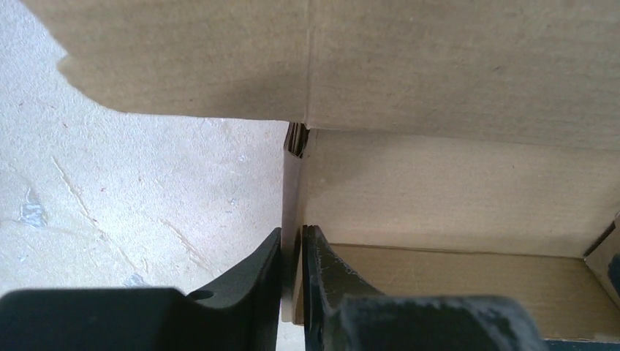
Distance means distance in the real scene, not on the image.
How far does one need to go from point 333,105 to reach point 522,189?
145mm

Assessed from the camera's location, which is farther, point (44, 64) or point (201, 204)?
point (201, 204)

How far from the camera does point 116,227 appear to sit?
0.574 ft

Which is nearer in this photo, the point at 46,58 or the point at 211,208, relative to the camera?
the point at 46,58

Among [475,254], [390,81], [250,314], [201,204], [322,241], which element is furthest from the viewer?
[475,254]

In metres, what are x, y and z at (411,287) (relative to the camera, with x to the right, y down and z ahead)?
(0.055, 0.063, 0.180)

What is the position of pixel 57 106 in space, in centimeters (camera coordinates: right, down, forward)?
(-11.2, -3.1, 13.5)

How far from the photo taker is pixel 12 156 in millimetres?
148

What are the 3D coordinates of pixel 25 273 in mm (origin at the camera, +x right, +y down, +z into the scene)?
(-182, 60, 195)

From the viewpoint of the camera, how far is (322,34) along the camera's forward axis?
7.2cm

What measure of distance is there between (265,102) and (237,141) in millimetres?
66

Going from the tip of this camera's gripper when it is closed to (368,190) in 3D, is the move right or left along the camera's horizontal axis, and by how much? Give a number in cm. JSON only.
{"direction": "right", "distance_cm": 3.8}

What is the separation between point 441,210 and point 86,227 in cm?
20.3

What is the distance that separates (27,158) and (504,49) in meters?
0.20

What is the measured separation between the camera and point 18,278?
198 millimetres

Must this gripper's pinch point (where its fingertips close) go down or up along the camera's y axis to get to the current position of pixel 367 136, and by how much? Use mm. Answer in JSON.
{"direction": "up", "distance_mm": 45}

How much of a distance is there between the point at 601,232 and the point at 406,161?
0.13 m

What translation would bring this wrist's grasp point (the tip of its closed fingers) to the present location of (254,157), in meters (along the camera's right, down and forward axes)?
(-0.021, -0.034, 0.003)

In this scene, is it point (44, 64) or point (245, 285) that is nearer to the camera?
point (245, 285)

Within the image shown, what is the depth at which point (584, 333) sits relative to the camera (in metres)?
0.16

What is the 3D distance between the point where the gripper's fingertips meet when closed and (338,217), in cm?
4.2

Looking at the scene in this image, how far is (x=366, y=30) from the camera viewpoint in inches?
2.86

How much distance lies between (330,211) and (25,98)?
0.492 ft

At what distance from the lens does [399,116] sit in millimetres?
96

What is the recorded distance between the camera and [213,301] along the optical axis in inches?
2.62

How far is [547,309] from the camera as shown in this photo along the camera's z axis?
6.75 inches

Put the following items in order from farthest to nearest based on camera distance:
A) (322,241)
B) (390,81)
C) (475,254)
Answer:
(475,254) > (322,241) > (390,81)
